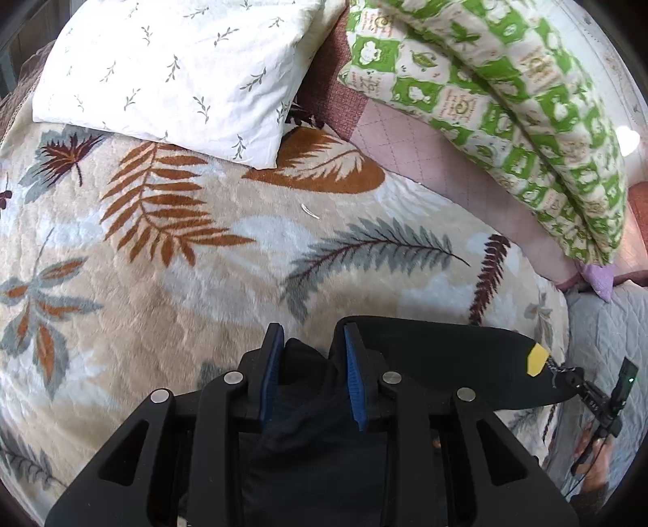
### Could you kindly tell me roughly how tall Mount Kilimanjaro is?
About 5,895 metres

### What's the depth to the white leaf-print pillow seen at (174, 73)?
144 mm

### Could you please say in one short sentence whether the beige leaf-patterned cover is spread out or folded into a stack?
The beige leaf-patterned cover is spread out.

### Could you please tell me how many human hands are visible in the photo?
One hand

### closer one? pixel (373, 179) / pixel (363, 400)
pixel (363, 400)

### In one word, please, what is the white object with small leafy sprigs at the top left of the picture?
Pillow

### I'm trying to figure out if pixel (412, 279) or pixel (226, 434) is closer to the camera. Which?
pixel (226, 434)

